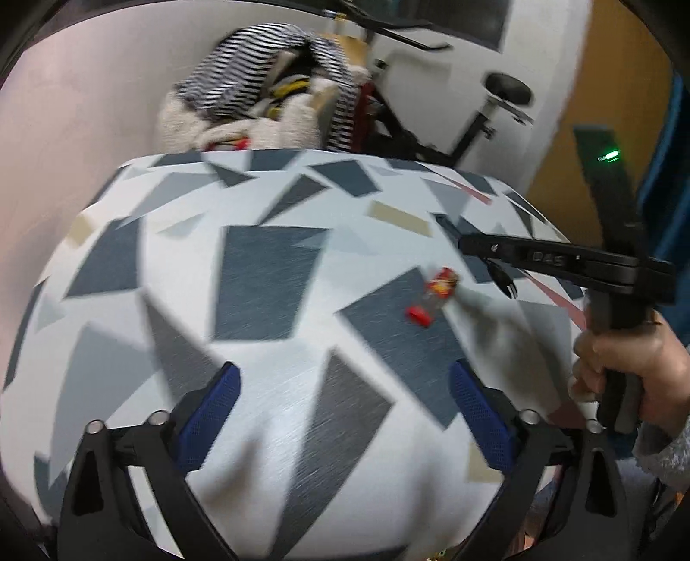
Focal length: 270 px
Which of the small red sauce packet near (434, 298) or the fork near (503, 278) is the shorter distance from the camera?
The fork.
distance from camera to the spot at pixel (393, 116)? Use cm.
93.8 centimeters.
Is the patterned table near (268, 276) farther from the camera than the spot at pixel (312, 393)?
Yes.
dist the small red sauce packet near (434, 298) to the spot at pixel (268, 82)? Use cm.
72.1 centimeters.
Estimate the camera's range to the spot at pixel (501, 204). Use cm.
46.8 centimeters.
